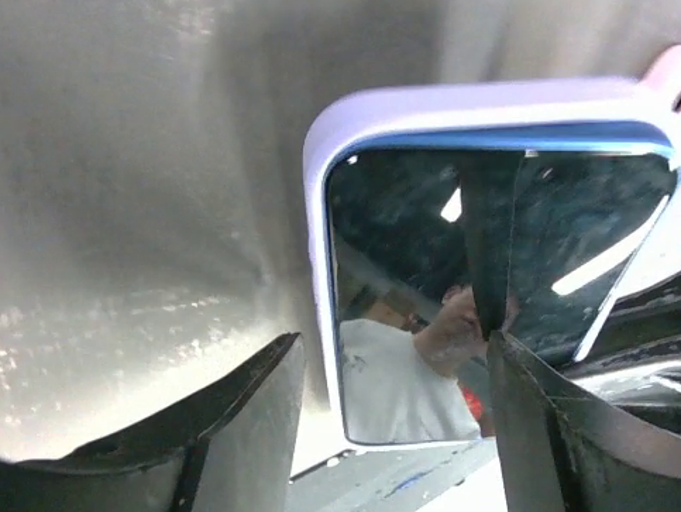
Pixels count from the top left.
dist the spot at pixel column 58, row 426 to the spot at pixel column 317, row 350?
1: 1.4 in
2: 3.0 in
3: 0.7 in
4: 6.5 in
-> 2
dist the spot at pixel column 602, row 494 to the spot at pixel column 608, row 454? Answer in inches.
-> 0.2 in
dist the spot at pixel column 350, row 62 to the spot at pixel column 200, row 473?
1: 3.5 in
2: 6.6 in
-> 1
